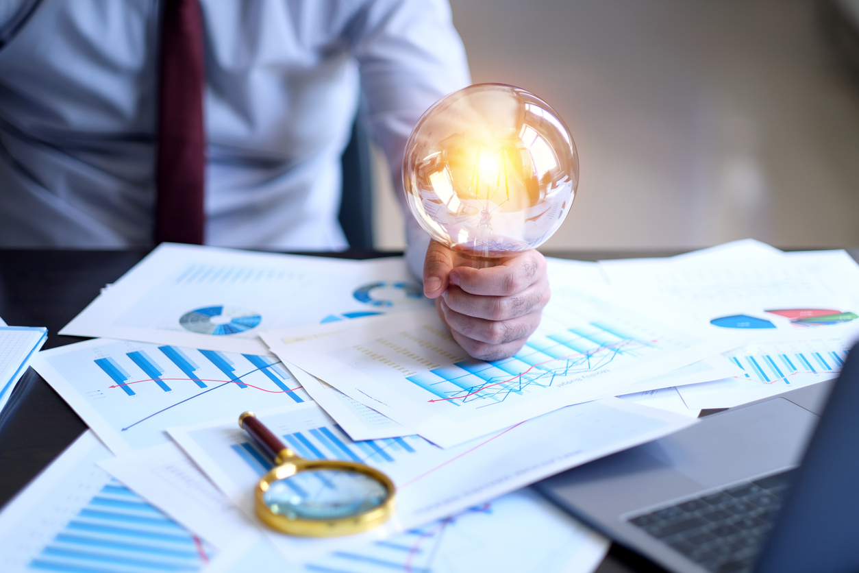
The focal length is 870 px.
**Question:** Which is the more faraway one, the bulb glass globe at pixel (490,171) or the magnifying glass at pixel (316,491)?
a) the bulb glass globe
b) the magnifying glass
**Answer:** a)

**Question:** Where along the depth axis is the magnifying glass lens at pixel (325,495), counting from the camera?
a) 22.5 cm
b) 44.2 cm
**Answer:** b)

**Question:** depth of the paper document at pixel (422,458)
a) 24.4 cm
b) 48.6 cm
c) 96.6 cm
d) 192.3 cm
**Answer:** b)

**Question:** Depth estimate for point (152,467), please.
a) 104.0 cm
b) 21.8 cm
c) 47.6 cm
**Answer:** c)

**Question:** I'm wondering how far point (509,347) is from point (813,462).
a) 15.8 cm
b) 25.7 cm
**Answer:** b)

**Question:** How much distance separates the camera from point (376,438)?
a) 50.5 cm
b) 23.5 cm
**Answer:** a)

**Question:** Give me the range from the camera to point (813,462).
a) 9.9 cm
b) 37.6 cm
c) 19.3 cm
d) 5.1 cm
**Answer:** b)

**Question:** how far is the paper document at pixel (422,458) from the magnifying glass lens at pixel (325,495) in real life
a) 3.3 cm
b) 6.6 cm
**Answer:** b)

